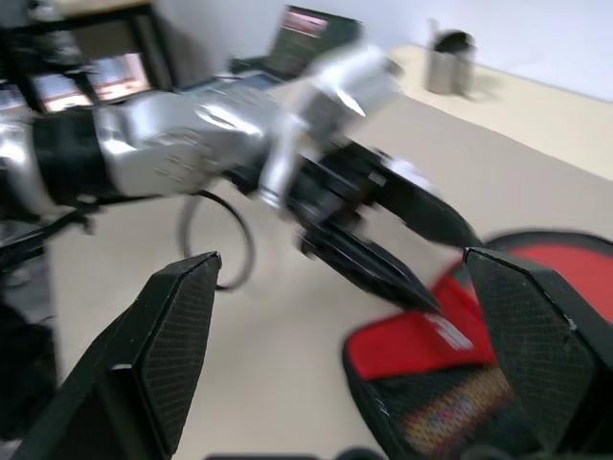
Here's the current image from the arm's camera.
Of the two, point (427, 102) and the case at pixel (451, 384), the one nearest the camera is the case at pixel (451, 384).
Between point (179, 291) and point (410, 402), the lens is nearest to point (179, 291).
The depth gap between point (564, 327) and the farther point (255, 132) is 18.0 cm.
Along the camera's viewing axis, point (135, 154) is 23.4 cm out.
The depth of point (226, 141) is 24.7 cm.
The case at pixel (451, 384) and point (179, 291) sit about 23.9 cm from each other.
